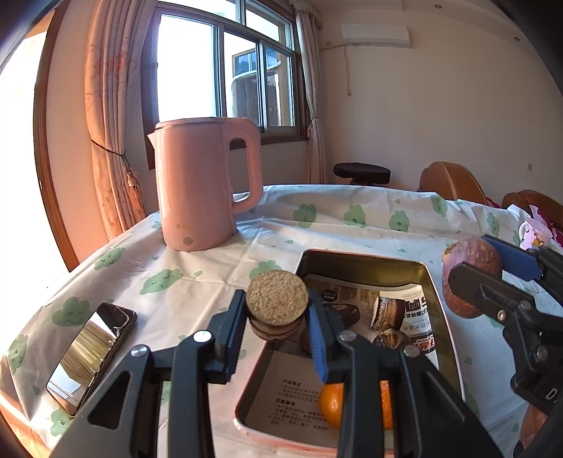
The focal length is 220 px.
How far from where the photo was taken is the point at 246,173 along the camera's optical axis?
59.30 inches

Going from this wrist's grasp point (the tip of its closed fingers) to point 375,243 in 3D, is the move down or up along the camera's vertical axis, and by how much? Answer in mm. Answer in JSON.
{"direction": "up", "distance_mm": 31}

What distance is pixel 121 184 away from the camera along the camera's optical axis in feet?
2.23

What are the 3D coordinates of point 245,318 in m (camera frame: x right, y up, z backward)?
(-0.015, -0.039, -0.102)

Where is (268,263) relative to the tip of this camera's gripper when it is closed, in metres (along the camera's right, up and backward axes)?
(-0.009, 0.004, -0.170)

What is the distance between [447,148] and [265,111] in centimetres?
200.8

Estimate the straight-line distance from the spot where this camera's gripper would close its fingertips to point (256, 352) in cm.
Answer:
8.4

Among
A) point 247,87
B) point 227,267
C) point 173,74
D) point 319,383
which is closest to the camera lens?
point 319,383

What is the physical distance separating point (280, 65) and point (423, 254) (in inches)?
92.16

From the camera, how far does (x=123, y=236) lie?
34.8cm

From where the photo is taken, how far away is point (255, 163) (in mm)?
345

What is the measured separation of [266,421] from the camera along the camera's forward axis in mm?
116

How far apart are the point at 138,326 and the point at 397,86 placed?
277.3cm

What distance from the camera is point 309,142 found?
2.19 m

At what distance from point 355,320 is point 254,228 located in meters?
0.27

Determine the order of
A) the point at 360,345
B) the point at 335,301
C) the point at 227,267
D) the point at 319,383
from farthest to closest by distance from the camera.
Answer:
the point at 227,267, the point at 335,301, the point at 319,383, the point at 360,345

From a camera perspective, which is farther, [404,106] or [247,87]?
[404,106]

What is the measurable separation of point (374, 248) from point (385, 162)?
2.33m

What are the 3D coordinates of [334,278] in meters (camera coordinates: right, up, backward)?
(0.073, -0.047, -0.258)

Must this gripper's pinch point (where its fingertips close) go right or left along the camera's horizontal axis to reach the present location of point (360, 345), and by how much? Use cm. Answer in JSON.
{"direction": "right", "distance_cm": 3.3}

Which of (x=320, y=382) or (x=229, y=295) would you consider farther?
(x=229, y=295)

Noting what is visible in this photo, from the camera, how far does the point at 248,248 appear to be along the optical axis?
34.0cm

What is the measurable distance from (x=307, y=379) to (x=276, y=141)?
1.87 metres

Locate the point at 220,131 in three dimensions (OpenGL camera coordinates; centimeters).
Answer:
(-8.6, 17.1, -29.7)

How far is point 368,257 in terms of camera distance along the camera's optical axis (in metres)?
0.23

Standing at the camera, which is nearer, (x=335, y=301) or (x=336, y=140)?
(x=335, y=301)

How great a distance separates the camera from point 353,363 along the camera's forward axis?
0.06 meters
